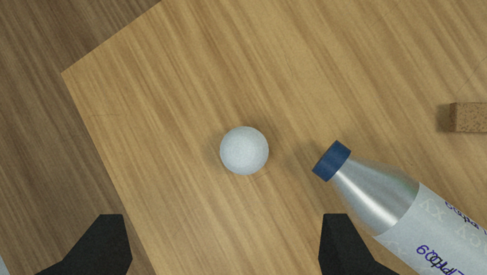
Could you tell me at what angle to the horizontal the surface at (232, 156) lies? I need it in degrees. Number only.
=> 16
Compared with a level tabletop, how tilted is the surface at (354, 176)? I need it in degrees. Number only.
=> 24
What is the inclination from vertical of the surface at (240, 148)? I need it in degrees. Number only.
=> 81
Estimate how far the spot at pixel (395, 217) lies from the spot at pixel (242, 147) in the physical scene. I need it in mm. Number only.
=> 113
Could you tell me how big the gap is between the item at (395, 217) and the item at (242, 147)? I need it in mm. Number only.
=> 36
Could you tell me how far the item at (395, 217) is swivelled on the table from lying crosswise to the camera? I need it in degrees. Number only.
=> 37
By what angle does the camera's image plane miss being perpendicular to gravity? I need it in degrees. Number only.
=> 14
